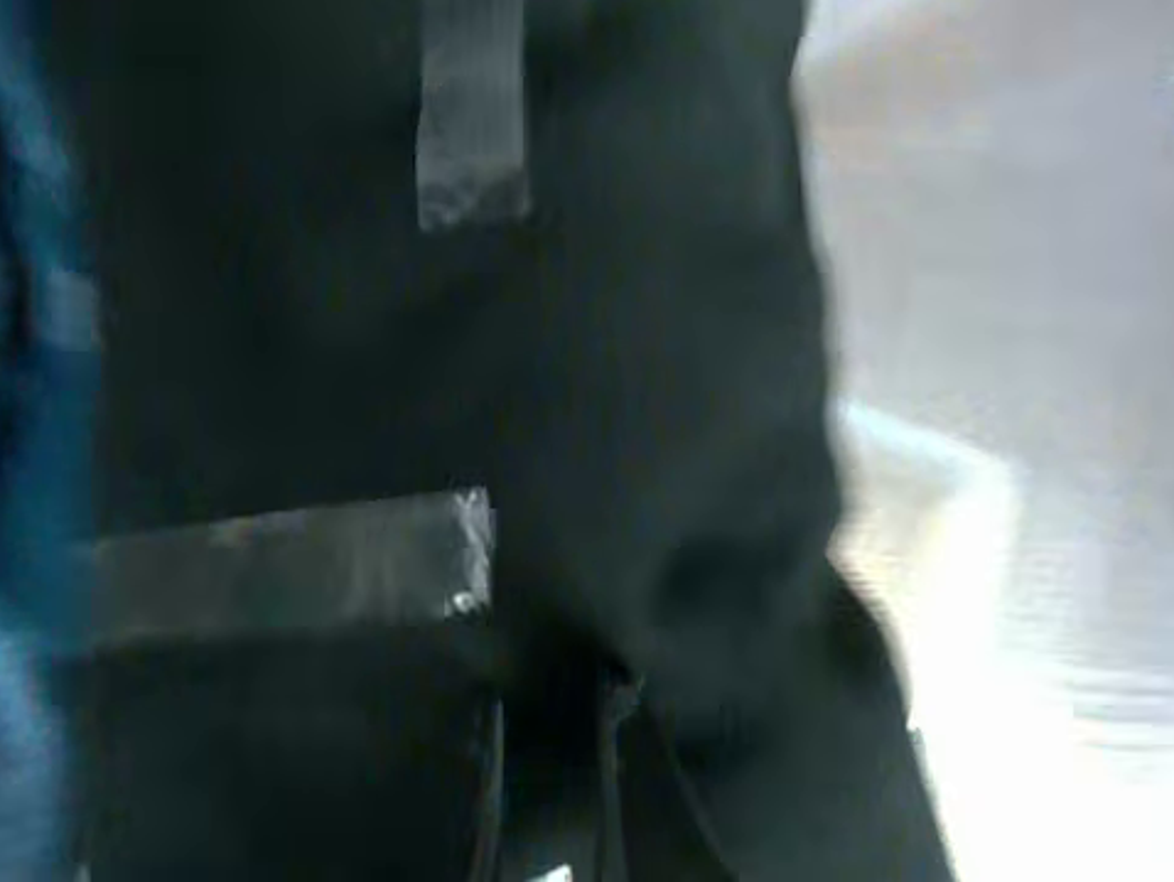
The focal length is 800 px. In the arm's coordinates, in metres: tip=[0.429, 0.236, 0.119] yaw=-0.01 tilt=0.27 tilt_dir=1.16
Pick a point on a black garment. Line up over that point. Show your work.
Black garment: at (563, 357)
Where the gripper would land: (491, 606)
Error right in the picture ≈ 0.014 m
Error up in the picture ≈ 0.039 m
Picture right, in the arm's axes = (cos(yaw), sin(yaw)) = (cos(-0.01), sin(-0.01)) = (1.000, -0.010)
Picture up, in the arm's axes = (-sin(yaw), cos(yaw)) = (0.010, 1.000)
Move = error right × picture right + error up × picture up = 0.014 × (1.000, -0.010) + 0.039 × (0.010, 1.000) = (0.014, 0.039) m
New position = tip + move = (0.429, 0.236) + (0.014, 0.039) = (0.443, 0.275) m
Distance to move = √(0.014² + 0.039²) = 0.041 m
Lined up before moving (within 0.02 m)? 0.041 ≥ 0.02, so no
